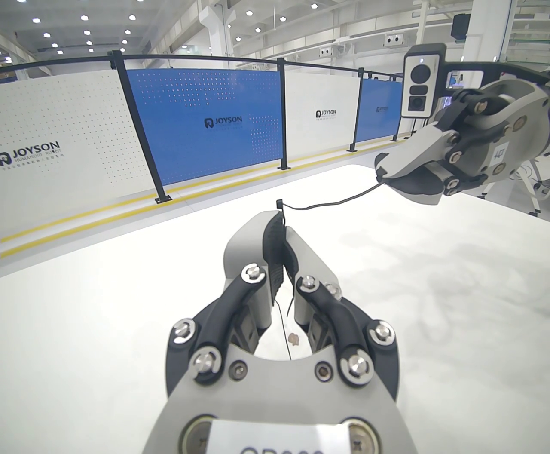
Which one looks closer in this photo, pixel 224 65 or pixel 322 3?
pixel 224 65

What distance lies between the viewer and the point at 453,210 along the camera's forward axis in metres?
0.417

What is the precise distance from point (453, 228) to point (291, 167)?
2.530 m

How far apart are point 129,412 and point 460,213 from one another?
58.2cm

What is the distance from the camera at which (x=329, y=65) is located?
2.486 meters

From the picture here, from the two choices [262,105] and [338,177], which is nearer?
[338,177]

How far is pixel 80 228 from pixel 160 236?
1853mm

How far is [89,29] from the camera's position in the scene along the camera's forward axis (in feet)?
11.713

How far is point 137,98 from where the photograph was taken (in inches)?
60.66

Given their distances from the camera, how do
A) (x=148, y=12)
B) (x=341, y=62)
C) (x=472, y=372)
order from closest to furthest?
(x=472, y=372)
(x=148, y=12)
(x=341, y=62)

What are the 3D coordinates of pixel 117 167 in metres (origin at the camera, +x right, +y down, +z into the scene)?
(-1.351, -0.495, 1.649)

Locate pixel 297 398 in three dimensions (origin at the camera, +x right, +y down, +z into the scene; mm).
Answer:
(5, 45, 52)

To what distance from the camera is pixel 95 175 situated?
159.1 cm

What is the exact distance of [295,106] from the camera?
2435 millimetres

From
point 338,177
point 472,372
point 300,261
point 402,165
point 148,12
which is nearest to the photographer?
point 300,261

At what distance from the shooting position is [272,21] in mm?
4307

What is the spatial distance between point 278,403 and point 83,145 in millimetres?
2127

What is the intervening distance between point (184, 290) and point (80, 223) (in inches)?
81.75

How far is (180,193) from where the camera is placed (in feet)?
6.946

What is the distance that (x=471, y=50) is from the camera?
3.095 m

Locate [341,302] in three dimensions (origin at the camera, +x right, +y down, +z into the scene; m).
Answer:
(0.026, 0.031, 0.084)

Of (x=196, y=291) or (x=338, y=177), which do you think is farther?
(x=338, y=177)

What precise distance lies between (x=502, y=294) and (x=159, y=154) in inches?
86.92
